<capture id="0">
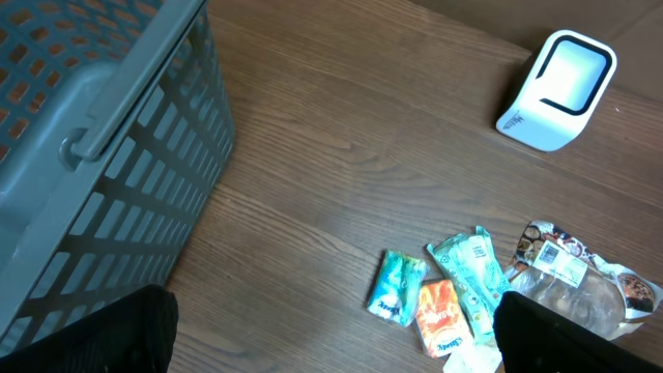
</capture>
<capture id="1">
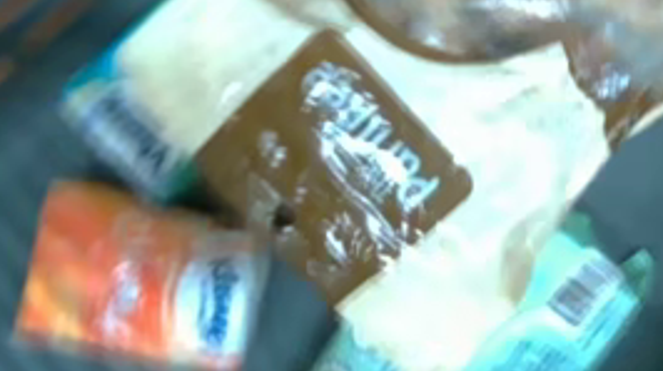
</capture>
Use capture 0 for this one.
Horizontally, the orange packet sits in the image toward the right.
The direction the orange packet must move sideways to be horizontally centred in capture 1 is right.
